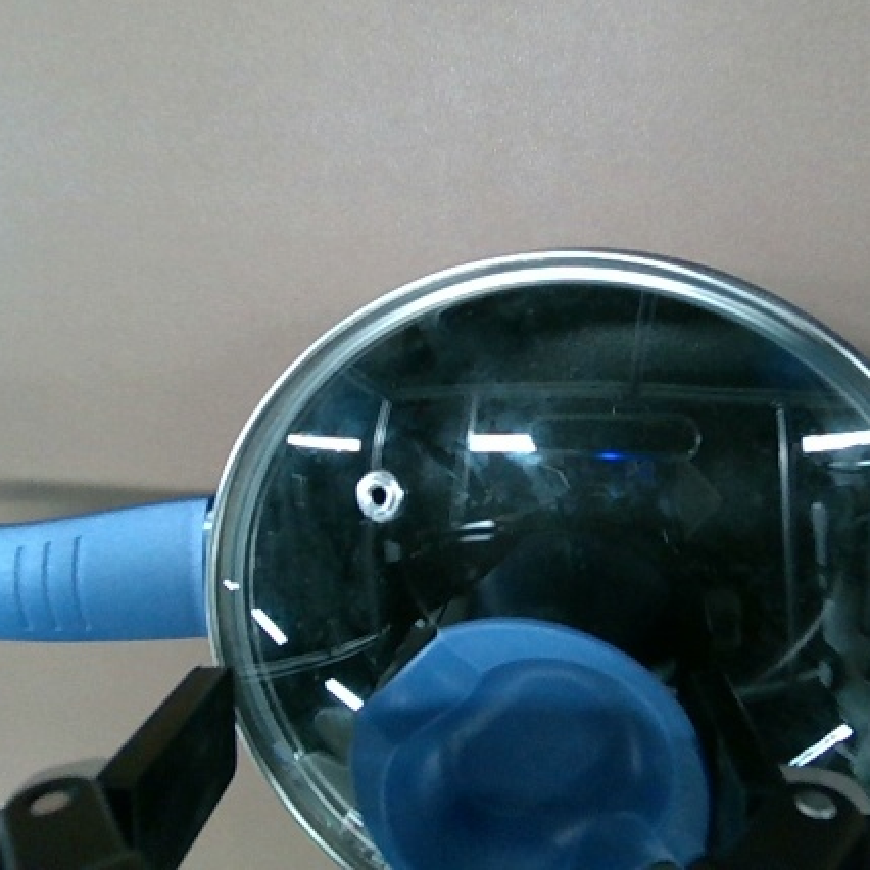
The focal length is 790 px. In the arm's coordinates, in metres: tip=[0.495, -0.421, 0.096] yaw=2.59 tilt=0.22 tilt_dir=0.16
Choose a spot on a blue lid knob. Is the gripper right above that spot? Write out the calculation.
Blue lid knob: at (538, 748)
Going straight down, the gripper lands at: (461, 687)
Error right in the picture ≈ 0.021 m
Error up in the picture ≈ 0.014 m, ignoring height (the point only appears below the landing spot because of the viewpoint)
Picture right, in the arm's axes = (cos(yaw), sin(yaw)) = (cos(2.59), sin(2.59)) = (-0.852, 0.524)
Picture up, in the arm's axes = (-sin(yaw), cos(yaw)) = (-0.524, -0.852)
Move = error right · picture right + error up · picture up = 0.021 · (-0.852, 0.524) + 0.014 · (-0.524, -0.852) = (-0.025, -0.001) m
Target = tip + move = (0.495, -0.421) + (-0.025, -0.001) = (0.470, -0.422) m
Distance to move = √((-0.025)² + (-0.001)²) = 0.025 m
Lined up (within 0.02 m)? 0.025 ≥ 0.02, so no
